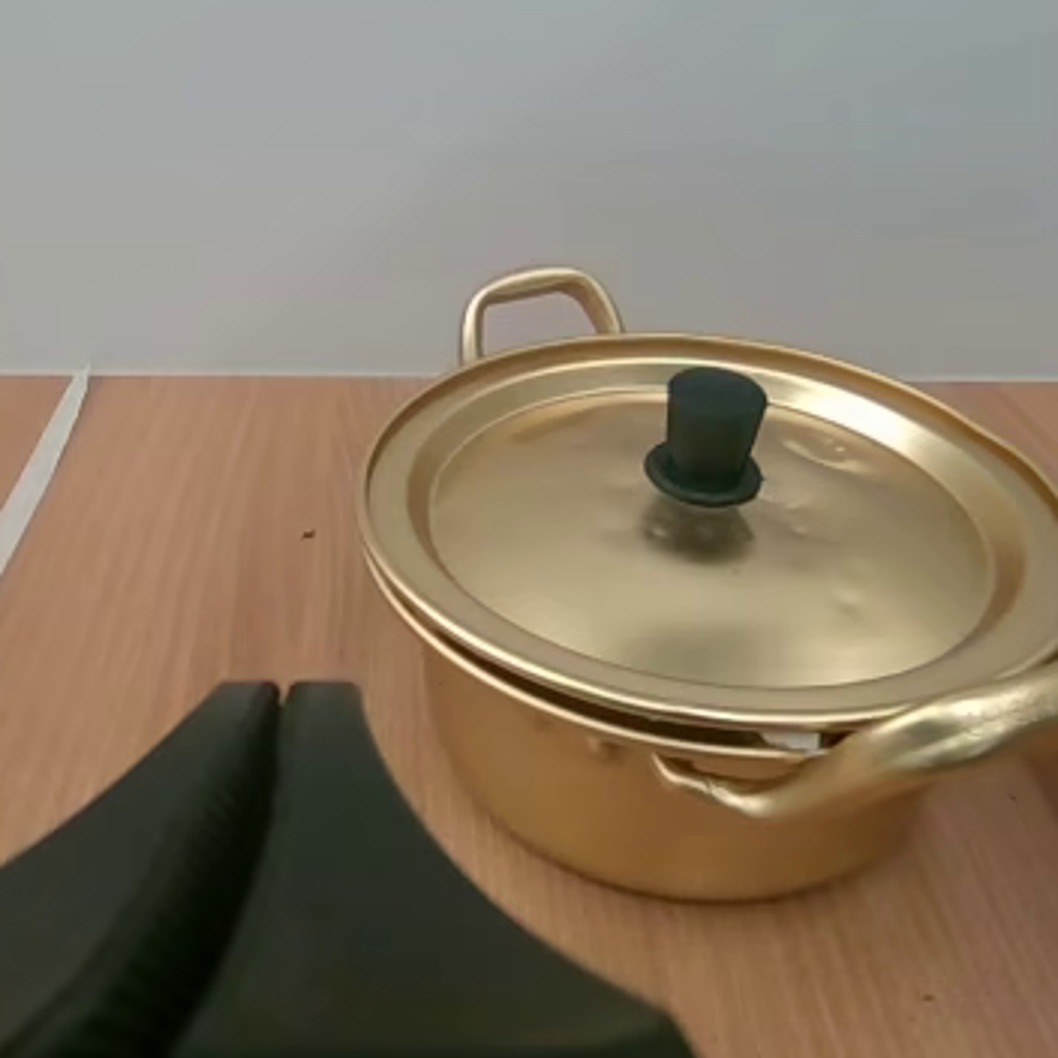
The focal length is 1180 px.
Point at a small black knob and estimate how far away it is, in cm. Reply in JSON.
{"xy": [713, 407], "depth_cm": 27.0}
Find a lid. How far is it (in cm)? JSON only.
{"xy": [674, 527], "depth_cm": 27.0}
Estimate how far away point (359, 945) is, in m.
0.07
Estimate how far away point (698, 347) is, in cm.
35.6
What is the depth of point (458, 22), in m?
0.43
